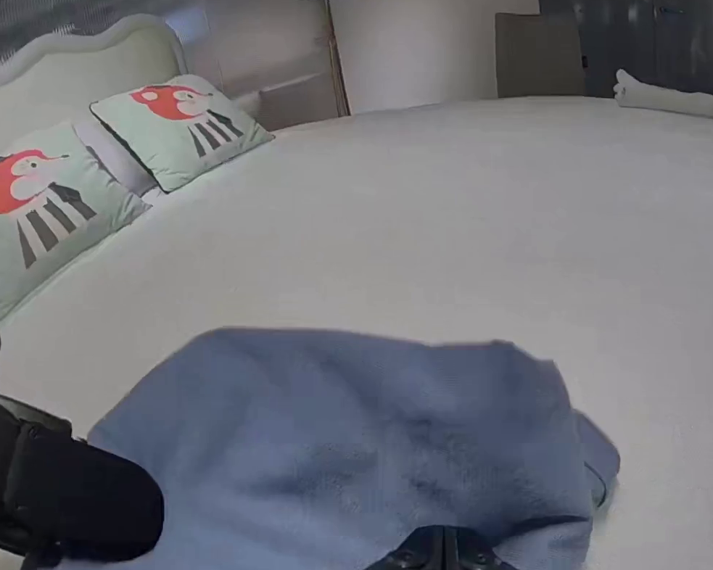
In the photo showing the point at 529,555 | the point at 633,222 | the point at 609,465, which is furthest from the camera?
the point at 633,222

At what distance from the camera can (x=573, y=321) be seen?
0.657 feet

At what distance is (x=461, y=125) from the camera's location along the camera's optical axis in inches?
30.18

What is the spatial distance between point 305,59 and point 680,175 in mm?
2517

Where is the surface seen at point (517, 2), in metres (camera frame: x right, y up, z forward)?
(0.858, 1.808, 2.080)

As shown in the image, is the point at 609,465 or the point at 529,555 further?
the point at 609,465

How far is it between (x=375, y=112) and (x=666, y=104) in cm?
84.6

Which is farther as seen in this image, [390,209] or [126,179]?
[126,179]

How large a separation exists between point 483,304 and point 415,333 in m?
0.045

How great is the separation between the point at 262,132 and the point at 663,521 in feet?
4.316

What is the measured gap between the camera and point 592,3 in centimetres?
189.7

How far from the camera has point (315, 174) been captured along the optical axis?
647 millimetres

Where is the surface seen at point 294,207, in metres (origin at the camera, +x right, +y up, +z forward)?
(-0.077, 0.095, 0.508)

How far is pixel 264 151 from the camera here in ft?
3.570

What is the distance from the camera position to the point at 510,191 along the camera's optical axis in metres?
0.387

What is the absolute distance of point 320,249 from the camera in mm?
366

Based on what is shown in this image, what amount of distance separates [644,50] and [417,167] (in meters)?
2.508

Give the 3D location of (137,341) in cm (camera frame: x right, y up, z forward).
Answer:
(-18.8, -4.0, 32.4)

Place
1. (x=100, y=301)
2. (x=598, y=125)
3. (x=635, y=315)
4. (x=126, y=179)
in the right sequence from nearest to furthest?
(x=635, y=315) → (x=100, y=301) → (x=598, y=125) → (x=126, y=179)

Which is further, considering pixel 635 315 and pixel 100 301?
pixel 100 301

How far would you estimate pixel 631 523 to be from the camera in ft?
0.333

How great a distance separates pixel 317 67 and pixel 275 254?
8.389 feet

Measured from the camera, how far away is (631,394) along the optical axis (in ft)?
0.482
